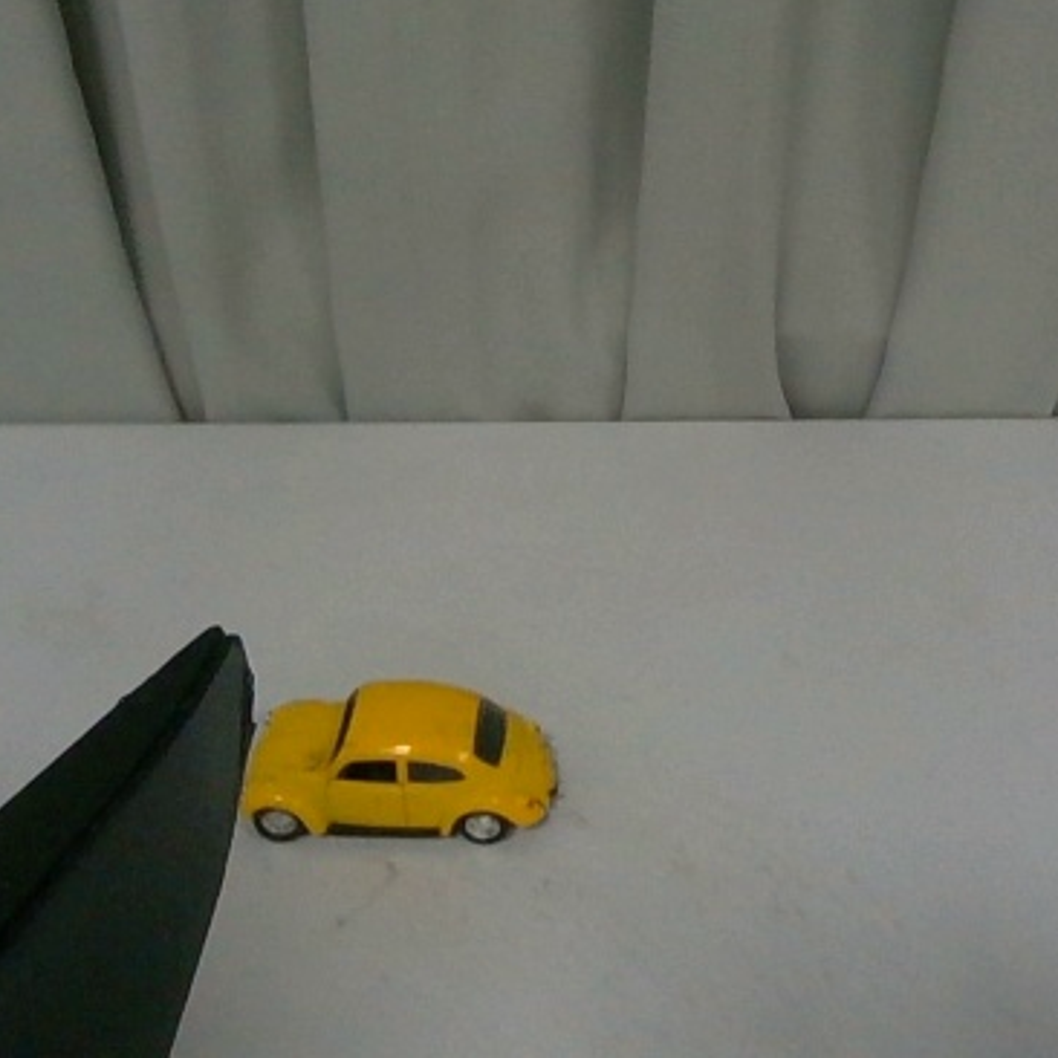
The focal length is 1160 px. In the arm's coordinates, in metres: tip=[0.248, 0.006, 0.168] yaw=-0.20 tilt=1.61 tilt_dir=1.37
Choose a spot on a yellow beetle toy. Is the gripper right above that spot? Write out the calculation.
Yellow beetle toy: at (406, 764)
Going straight down, the gripper lands: below the image
Offset right in the image ≈ -0.060 m
Offset up in the image ≈ 0.166 m
Image right, in the arm's axes = (cos(yaw), sin(yaw)) = (cos(-0.20), sin(-0.20)) = (0.980, -0.199)
Image up, in the arm's axes = (-sin(yaw), cos(yaw)) = (0.199, 0.980)
Move = offset right × image right + offset up × image up = -0.060 × (0.980, -0.199) + 0.166 × (0.199, 0.980) = (-0.026, 0.175) m
New position = tip + move = (0.248, 0.006) + (-0.026, 0.175) = (0.222, 0.181) m
Length of the move = √((-0.026)² + 0.175²) = 0.177 m
Lined up (within 0.02 m)? 0.177 ≥ 0.02, so no
